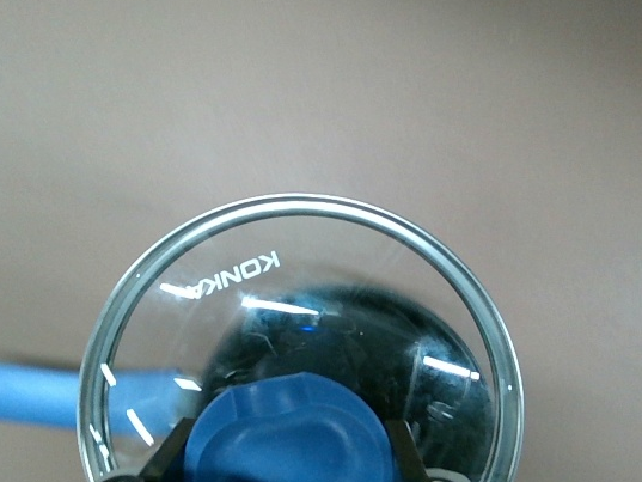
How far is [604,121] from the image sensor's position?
33.9 centimetres

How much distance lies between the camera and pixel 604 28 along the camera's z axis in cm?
34.2

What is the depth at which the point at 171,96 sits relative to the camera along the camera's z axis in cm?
34.3

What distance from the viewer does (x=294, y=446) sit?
0.129 metres

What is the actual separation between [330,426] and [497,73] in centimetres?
30.1

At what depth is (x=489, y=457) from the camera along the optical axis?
18.2 cm

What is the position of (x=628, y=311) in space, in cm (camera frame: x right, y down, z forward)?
(22.4, 5.2, 33.3)

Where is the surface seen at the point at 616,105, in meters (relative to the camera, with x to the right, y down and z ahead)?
(0.215, -0.098, 0.339)

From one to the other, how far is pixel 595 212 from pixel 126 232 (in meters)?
0.343

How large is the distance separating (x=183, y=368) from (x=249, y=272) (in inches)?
1.86

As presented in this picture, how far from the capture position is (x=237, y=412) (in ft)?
0.429

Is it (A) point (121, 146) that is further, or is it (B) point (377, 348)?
(A) point (121, 146)

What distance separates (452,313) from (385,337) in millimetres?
41

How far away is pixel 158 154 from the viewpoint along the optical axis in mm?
341

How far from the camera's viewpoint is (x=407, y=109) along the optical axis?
341mm

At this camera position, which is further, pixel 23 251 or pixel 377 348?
pixel 23 251

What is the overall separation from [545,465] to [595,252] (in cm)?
16.0

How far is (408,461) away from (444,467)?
69 mm

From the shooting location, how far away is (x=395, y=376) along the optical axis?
0.184 metres

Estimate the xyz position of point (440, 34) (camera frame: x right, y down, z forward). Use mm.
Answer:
(87, -150, 343)
